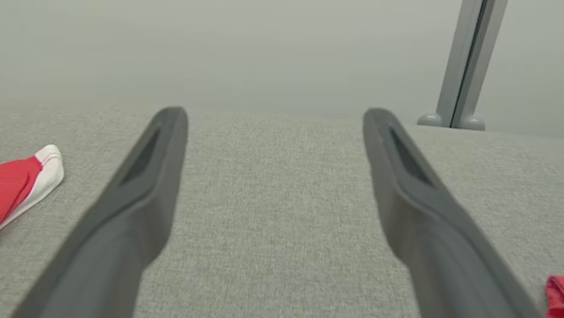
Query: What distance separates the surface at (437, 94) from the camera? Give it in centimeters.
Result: 73.9
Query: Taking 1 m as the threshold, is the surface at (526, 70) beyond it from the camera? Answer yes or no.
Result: No.
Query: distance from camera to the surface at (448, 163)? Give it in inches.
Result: 15.3
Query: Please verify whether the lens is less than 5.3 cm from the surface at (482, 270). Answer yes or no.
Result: No.
